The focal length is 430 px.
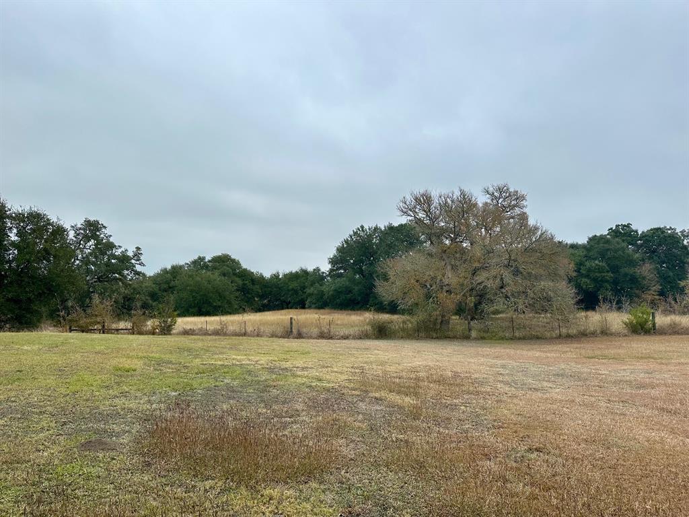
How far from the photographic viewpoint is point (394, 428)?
498 centimetres

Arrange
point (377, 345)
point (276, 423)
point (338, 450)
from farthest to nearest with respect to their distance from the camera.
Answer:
1. point (377, 345)
2. point (276, 423)
3. point (338, 450)

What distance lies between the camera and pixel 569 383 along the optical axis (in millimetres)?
8867

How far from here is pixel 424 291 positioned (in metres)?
26.0

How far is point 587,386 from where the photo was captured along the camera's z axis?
8.53 metres

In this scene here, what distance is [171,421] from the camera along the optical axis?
4770 mm

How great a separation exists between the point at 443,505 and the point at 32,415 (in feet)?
15.6

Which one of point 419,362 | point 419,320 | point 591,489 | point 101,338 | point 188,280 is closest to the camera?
point 591,489

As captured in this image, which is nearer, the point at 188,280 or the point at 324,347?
the point at 324,347

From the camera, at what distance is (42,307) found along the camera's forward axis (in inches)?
946

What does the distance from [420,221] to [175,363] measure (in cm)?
2075

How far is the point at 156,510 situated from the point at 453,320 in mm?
25692

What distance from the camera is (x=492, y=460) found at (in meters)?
3.96

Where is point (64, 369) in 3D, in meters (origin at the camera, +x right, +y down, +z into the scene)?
(-5.22, 2.06, 7.99)

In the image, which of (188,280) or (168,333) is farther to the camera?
(188,280)

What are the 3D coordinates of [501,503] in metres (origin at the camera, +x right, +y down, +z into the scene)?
(1.12, 1.75, 3.06)

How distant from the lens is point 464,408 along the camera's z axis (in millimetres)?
6094

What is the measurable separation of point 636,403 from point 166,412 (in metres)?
7.06

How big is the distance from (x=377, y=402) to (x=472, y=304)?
20.6 metres

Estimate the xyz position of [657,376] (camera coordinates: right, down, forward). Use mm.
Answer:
(7182, 2714, 9852)

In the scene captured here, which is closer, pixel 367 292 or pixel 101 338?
pixel 101 338

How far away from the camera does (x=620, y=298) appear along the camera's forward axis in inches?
1692

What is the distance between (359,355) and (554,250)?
16725 mm
